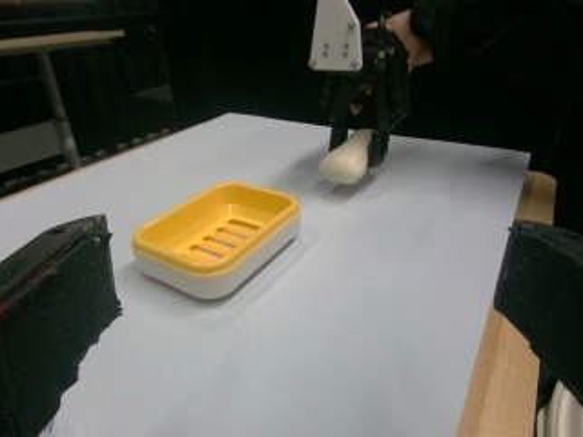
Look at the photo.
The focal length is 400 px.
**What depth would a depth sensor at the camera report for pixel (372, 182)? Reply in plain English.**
The depth is 470 millimeters.

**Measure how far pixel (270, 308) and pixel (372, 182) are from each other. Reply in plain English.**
approx 241 millimeters

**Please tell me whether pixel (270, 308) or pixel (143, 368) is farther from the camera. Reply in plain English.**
Pixel (270, 308) is deeper.

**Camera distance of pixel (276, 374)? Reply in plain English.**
Approximately 233 millimeters.

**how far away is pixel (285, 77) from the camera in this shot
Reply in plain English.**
Approximately 826 millimeters.

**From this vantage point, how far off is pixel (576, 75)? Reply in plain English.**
About 397 millimeters from the camera.

